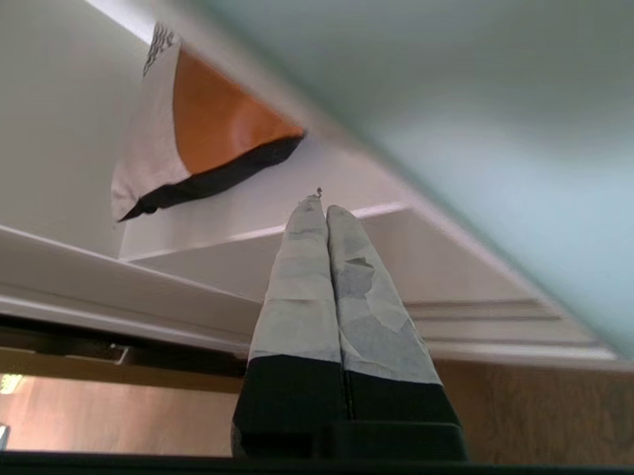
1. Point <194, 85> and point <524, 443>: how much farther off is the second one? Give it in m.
0.235 m
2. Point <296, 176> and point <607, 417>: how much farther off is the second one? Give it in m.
0.166 m
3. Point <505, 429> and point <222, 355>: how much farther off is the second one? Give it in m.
0.427 m
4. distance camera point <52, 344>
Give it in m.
0.839 m
